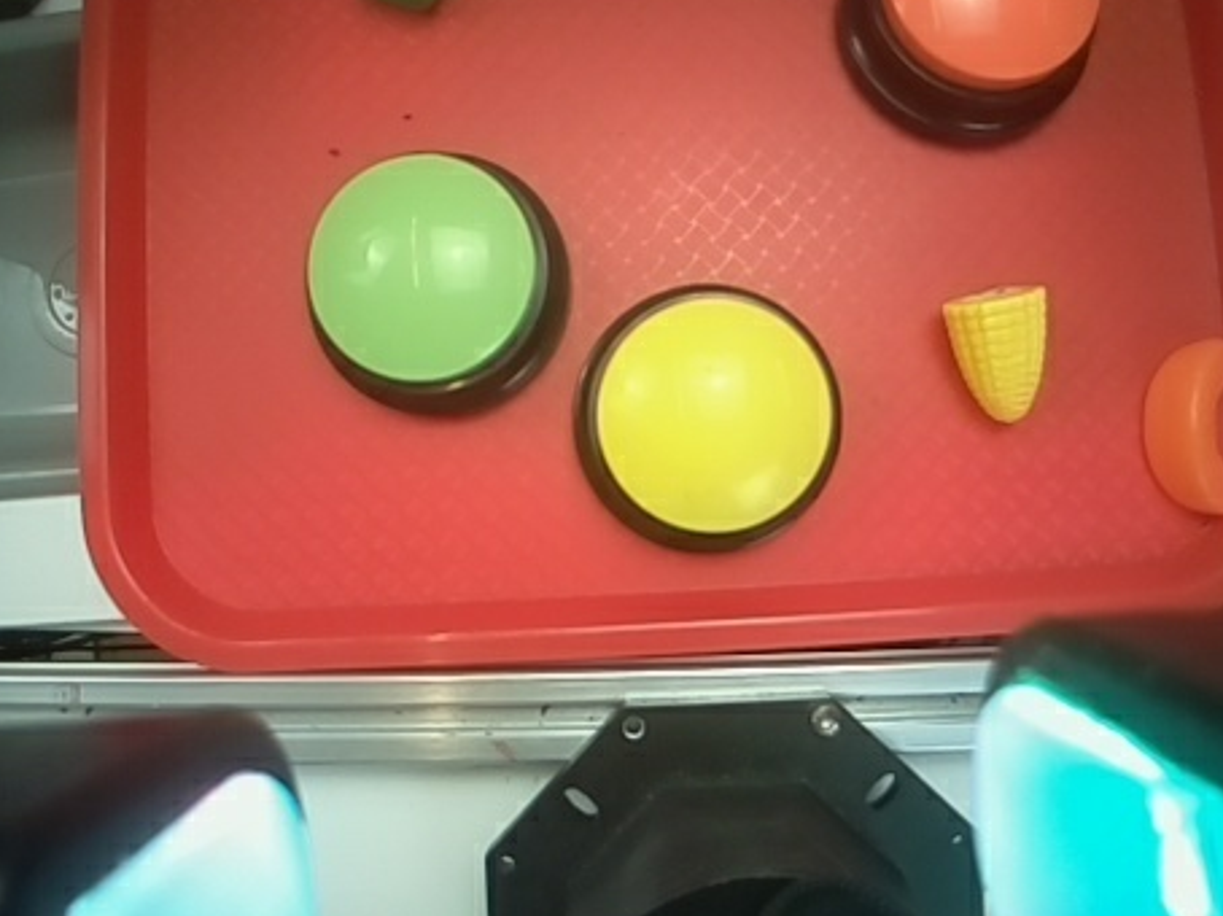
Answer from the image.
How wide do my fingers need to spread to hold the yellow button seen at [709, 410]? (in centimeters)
8.5 cm
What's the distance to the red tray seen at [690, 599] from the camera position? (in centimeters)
30.4 cm
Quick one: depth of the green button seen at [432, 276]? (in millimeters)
283 mm
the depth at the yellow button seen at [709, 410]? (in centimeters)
27.8 cm
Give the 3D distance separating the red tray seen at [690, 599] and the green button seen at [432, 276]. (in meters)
0.137 m
